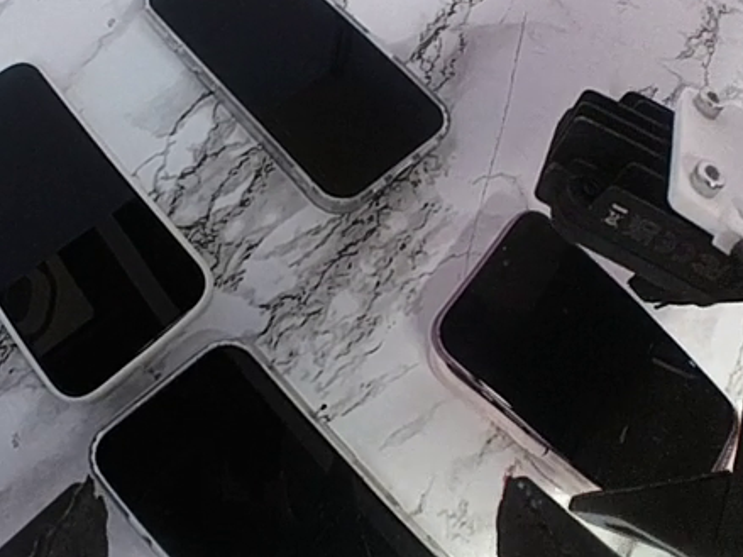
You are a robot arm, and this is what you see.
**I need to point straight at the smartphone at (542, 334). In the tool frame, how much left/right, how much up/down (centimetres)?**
right 9.3 centimetres; down 3.6 centimetres

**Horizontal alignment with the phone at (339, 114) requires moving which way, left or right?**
right

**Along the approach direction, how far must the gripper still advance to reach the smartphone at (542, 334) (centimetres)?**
approximately 10.2 centimetres

